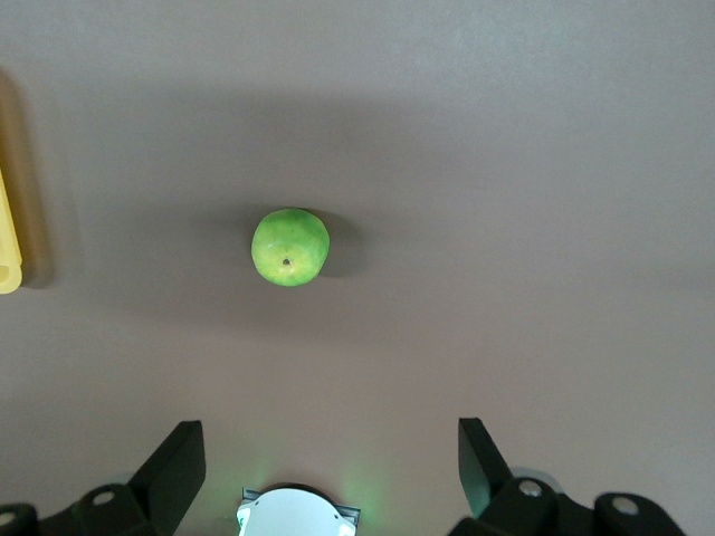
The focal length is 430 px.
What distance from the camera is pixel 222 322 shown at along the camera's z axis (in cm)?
54.6

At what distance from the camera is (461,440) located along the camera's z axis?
0.143 meters

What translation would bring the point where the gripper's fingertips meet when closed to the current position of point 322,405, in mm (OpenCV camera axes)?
(-41, 126, 425)

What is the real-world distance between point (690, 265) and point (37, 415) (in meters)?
0.898

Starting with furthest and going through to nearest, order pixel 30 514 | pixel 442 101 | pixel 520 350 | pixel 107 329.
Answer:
pixel 107 329 → pixel 520 350 → pixel 442 101 → pixel 30 514

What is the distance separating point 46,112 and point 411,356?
0.491 m

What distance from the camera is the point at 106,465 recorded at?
0.689m

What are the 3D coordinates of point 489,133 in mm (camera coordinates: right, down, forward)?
(126, -133, 420)

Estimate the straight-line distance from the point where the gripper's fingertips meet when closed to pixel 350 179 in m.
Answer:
0.329

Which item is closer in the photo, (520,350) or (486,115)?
(486,115)

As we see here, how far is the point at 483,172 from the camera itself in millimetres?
436

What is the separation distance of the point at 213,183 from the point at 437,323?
30.0 centimetres

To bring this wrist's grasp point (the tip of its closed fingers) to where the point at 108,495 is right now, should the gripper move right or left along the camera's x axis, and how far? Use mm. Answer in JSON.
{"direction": "left", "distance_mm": 50}

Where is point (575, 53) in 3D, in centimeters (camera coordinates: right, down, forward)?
(19.3, -19.4, 38.4)

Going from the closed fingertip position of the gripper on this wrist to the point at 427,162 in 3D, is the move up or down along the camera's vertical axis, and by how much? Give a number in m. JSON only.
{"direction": "up", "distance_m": 0.169}

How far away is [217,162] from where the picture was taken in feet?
1.508

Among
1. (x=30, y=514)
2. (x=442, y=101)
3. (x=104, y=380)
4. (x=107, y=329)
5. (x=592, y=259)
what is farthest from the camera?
(x=104, y=380)

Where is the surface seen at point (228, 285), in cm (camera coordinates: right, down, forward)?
(-15.9, 1.9, 52.2)

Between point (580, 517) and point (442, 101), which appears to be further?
point (442, 101)

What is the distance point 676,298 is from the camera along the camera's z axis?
0.472 metres

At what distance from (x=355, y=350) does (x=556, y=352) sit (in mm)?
243

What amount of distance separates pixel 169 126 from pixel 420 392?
431 mm

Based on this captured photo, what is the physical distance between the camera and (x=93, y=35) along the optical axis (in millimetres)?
418

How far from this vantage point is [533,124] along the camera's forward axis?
41.2cm

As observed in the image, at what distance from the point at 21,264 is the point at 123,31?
32.3cm

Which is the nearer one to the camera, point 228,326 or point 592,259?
point 592,259

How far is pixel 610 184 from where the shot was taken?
42.8 centimetres
